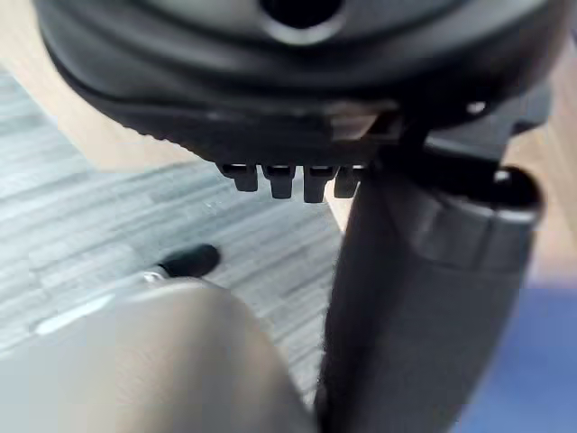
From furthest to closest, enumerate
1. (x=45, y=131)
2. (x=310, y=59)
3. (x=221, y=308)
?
(x=45, y=131) → (x=221, y=308) → (x=310, y=59)

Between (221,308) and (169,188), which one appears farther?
(169,188)

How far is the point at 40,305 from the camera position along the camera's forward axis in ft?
1.557

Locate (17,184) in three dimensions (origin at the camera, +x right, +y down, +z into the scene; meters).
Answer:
(-0.503, -0.084, 0.476)

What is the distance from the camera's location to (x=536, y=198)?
4.2 centimetres

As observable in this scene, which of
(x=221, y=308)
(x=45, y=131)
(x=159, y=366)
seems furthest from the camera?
(x=45, y=131)

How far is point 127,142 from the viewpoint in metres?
0.402

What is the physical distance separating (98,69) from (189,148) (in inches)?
1.05

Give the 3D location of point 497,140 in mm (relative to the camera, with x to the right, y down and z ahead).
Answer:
(34, -15, 46)

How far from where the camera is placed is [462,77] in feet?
0.133

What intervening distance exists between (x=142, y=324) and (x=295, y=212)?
0.576 m

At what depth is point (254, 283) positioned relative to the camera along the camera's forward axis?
60.3 centimetres

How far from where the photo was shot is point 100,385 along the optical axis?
66 mm

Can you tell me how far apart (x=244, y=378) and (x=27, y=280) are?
0.608 metres

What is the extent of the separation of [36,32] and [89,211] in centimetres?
39.5

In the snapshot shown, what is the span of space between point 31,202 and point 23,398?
0.596 metres

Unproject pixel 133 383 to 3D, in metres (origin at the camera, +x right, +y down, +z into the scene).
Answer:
(-0.041, 0.038, 0.067)

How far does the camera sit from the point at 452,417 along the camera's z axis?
5.0 cm

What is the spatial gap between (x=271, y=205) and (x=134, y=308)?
552 millimetres

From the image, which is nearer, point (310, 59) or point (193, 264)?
point (310, 59)

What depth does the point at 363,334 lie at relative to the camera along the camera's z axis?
5.4 centimetres

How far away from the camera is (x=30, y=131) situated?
488mm

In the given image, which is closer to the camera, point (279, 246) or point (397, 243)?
point (397, 243)
